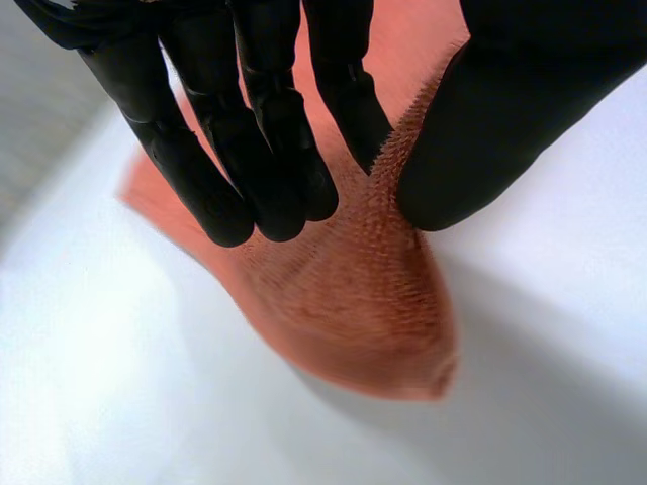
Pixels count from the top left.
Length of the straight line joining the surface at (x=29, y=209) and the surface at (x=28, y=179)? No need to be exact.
roughly 4 centimeters
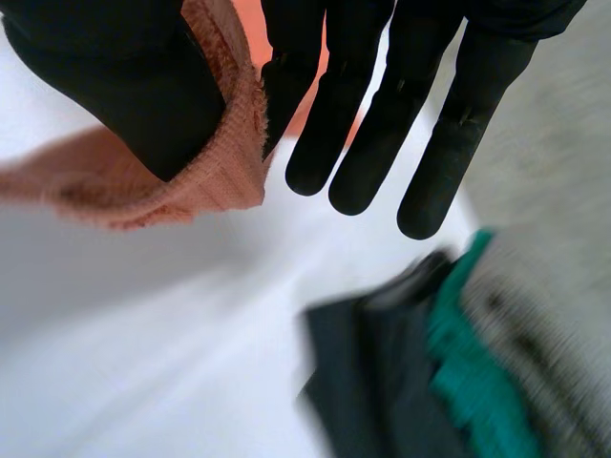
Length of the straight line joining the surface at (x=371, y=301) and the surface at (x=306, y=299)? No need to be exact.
roughly 5 centimeters
